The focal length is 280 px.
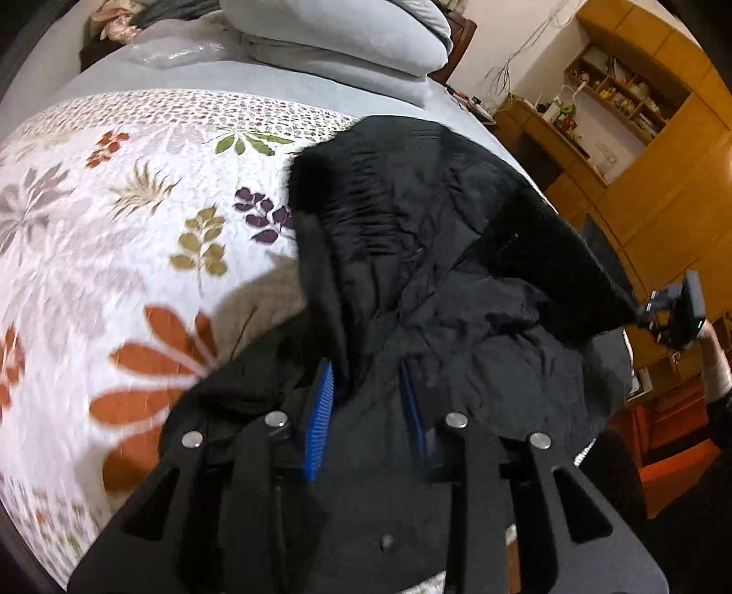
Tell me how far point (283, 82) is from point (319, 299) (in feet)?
2.358

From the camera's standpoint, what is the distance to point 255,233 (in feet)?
0.839

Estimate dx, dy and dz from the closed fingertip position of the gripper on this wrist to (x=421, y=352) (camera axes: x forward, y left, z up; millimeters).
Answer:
(99, -44, -5)

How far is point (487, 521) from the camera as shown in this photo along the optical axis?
4.1cm

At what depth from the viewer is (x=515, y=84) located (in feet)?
5.863

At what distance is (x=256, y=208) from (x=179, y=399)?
20.8cm

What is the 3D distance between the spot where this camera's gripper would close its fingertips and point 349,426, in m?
0.067

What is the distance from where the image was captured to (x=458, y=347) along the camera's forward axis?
247 millimetres

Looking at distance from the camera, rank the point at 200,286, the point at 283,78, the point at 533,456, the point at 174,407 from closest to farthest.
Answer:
the point at 533,456 → the point at 174,407 → the point at 200,286 → the point at 283,78

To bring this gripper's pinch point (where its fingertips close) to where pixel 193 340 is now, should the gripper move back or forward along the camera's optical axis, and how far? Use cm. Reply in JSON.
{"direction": "forward", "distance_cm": 4.3}

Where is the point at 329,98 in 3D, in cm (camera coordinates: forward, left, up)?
(57.2, 10.1, 52.9)

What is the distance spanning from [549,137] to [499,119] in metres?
0.604

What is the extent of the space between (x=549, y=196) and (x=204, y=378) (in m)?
2.412

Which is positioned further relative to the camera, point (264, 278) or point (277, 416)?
point (264, 278)

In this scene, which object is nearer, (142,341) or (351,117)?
(142,341)

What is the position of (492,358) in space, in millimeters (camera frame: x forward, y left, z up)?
(255, -121, -53)

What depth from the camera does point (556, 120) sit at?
2.017 m

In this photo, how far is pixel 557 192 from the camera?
170.6 centimetres

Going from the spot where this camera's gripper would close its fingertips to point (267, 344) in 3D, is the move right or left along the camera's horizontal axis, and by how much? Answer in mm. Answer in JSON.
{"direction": "left", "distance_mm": 71}

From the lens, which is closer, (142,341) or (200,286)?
(142,341)

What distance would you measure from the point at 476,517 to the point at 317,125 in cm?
58.3

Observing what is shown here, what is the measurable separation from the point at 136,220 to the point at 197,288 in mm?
112

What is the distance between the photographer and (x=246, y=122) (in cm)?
36.8

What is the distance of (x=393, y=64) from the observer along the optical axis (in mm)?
666

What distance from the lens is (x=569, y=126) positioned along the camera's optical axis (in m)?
1.969

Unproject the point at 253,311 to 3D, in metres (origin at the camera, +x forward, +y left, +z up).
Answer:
(0.208, 0.090, -0.005)

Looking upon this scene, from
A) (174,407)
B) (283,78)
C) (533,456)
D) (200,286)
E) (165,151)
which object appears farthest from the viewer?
(283,78)
